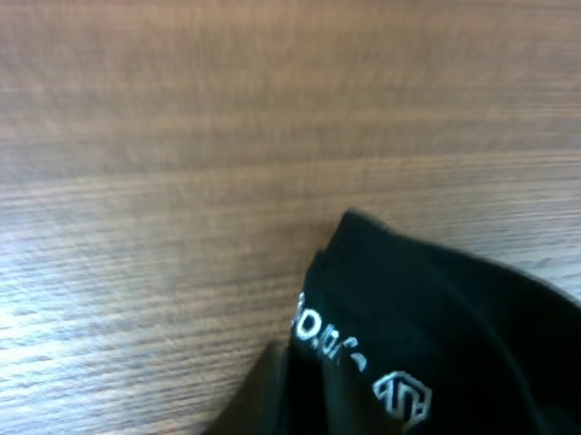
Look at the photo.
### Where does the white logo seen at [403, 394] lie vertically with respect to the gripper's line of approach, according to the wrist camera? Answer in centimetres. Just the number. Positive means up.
-2.2

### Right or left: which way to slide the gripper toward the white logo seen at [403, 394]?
right

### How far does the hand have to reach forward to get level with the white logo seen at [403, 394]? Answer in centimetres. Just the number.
0.8

